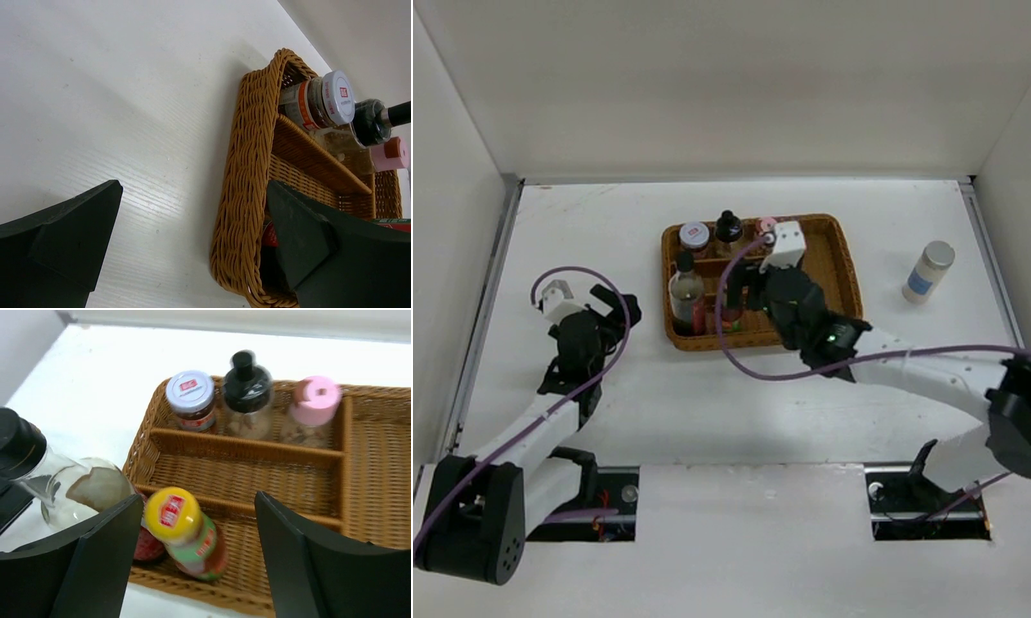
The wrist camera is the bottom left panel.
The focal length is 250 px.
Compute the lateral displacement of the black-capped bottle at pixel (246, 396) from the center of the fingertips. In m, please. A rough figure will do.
0.05 right

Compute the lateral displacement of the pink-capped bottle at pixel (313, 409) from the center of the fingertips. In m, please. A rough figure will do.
0.12 right

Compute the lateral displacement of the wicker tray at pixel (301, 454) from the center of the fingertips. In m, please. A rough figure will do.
0.12 right

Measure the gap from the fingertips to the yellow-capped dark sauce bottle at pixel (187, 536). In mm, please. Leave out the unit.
24

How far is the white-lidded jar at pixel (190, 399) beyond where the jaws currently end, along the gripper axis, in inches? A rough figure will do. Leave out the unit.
7

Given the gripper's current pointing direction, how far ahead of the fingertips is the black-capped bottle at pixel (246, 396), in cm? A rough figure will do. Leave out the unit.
16

